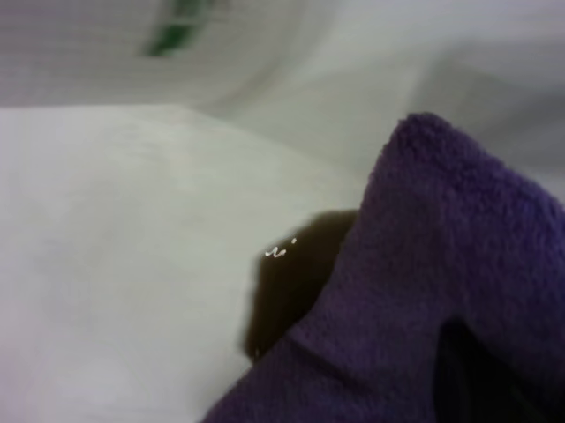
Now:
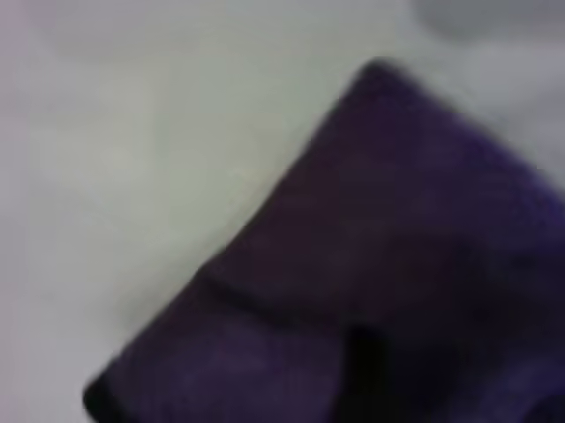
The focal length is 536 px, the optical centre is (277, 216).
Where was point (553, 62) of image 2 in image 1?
out of view
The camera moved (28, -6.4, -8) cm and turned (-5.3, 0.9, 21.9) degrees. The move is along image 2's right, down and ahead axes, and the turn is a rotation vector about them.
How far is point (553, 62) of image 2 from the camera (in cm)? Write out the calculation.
In image 1: out of view, so can't triangulate
Estimated depth ≈ 11.7 cm
